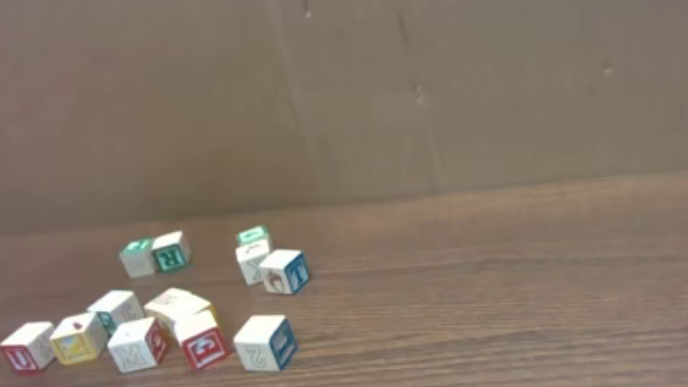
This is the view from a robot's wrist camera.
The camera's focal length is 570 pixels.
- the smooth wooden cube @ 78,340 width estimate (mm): 45
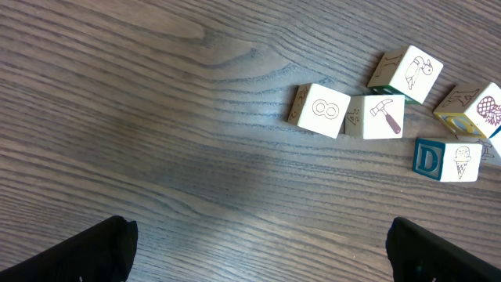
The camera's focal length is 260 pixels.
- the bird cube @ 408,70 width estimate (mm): 39
